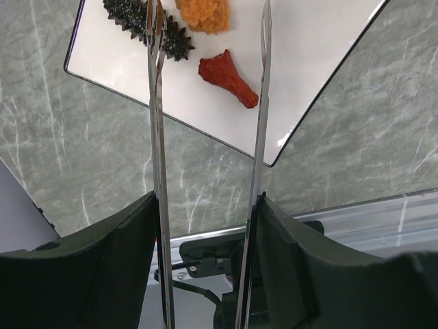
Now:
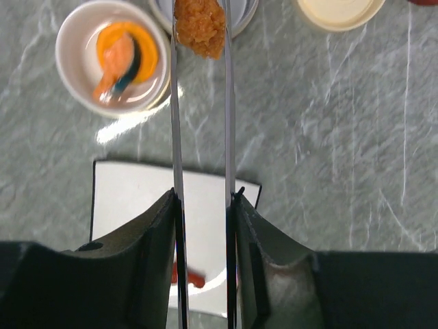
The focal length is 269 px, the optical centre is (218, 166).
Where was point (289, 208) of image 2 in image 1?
[425, 27]
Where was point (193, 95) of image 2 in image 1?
out of view
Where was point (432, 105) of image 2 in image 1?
out of view
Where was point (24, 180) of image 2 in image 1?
out of view
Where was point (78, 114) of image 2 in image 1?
out of view
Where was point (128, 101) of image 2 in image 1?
out of view
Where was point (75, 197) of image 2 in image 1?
out of view
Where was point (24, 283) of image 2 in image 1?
on the gripper
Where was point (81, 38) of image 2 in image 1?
out of view
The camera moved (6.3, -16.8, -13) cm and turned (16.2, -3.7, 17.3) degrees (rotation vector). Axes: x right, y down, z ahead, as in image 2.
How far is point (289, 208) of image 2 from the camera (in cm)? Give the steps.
Match in image 1: (425, 27)
Lens distortion: small
Corrected for the turn = (425, 27) rotated by (-16.2, 3.7, -17.3) degrees = (389, 57)
Shift in y = 57 - 208 = -151 px
Pixels from centre = 57 - 166 = -109 px
Depth = (focal length * move down - pixels from centre * move ahead) / shift = (269 * (-16.8) - (-109) * (-13)) / (-151) = (-4519.2 - 1417) / (-151) = -5936.2 / (-151) = 39.3 cm
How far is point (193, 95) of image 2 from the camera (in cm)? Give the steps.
Match in image 1: out of view, so can't triangulate
Estimated depth ~ 33.8 cm
